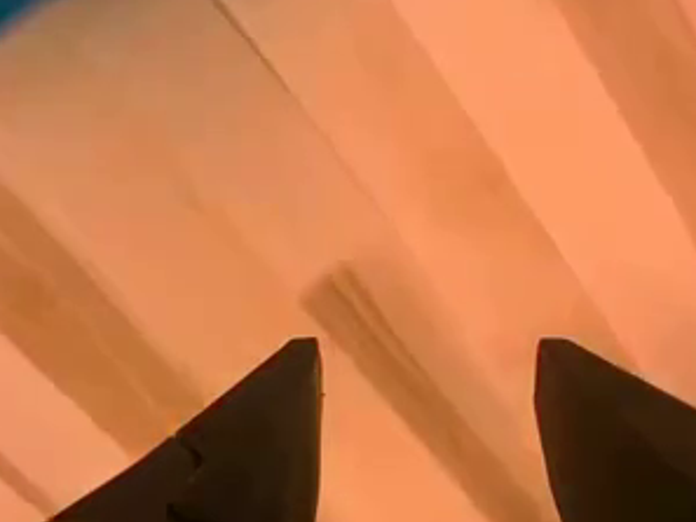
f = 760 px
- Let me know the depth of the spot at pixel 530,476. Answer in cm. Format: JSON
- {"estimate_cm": 33}
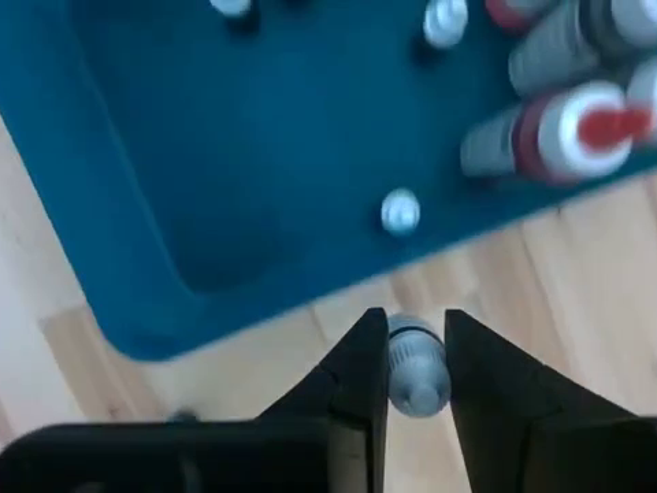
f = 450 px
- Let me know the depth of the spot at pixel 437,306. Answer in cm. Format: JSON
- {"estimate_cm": 24}
